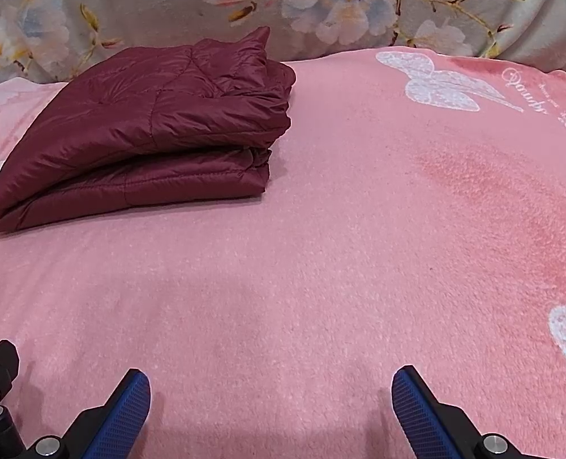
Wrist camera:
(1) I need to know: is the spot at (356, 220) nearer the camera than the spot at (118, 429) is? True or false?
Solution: false
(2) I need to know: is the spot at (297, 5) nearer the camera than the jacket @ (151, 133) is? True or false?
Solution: false
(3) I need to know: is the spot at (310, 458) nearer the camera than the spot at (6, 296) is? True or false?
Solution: true
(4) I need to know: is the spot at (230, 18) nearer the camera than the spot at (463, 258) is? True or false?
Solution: false
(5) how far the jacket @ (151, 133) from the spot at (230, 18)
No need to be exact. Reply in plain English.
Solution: Close to 453 mm.
